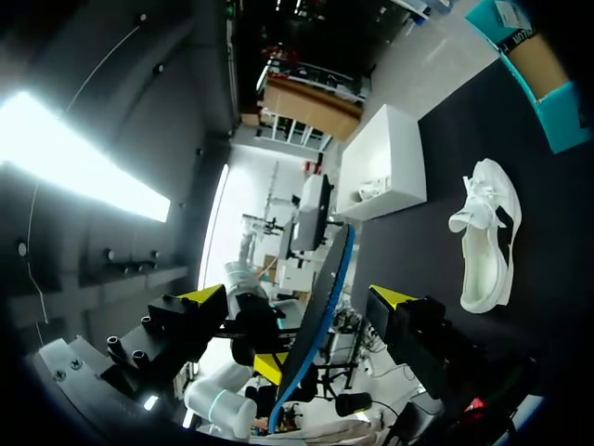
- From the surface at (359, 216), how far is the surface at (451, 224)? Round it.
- I get 21 in.
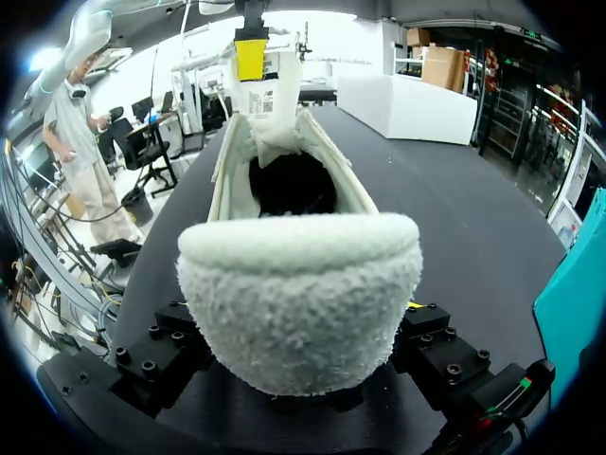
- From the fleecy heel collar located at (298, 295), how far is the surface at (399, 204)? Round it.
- I get 8 in.
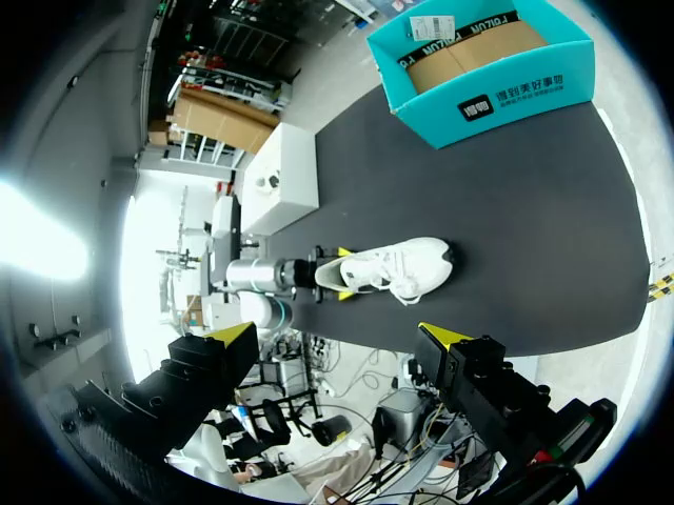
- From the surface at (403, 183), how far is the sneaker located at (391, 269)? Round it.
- I get 8 in.
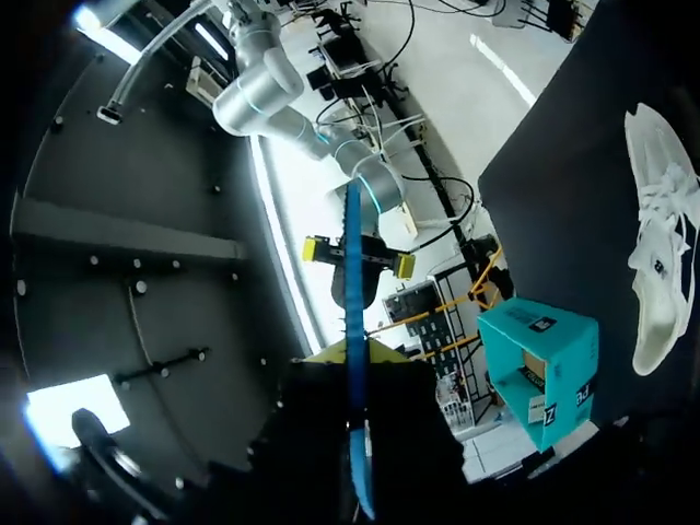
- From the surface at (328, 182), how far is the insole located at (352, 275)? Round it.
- I get 135 in.
